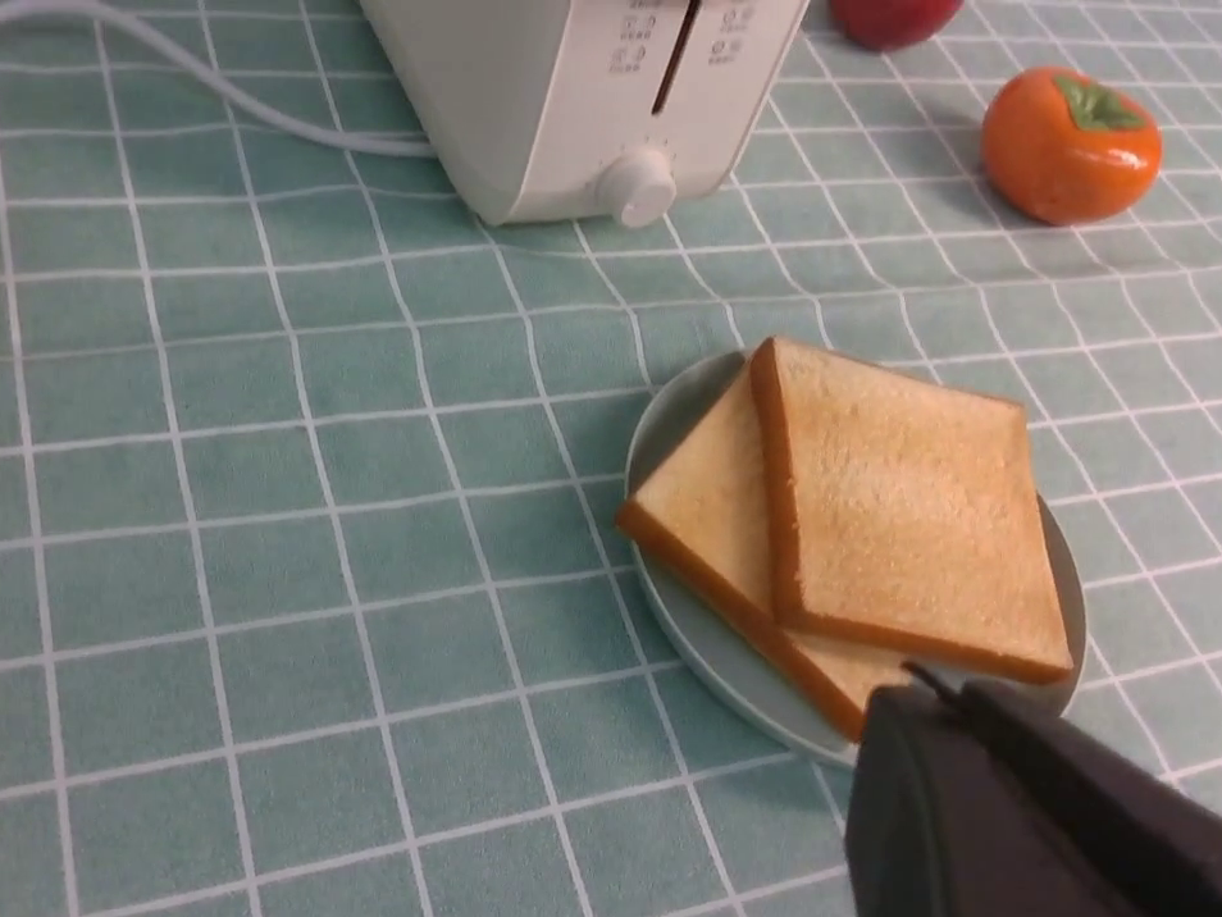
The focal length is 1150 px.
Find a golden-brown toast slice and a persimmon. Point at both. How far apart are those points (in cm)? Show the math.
Golden-brown toast slice: at (912, 568), depth ≈ 38.4 cm
Persimmon: at (1072, 138), depth ≈ 56.8 cm
Gap in the image plane ≈ 24.3 cm
Depth gap = 56.8 - 38.4 = 18.4 cm
Straight-line distance = √(gap in the image plane² + depth gap²) = √(24.3² + 18.4²) = 30.5 cm
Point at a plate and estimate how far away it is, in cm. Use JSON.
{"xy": [730, 667], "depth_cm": 38.3}
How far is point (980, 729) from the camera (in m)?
0.104
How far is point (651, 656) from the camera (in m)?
0.410
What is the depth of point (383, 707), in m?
0.371
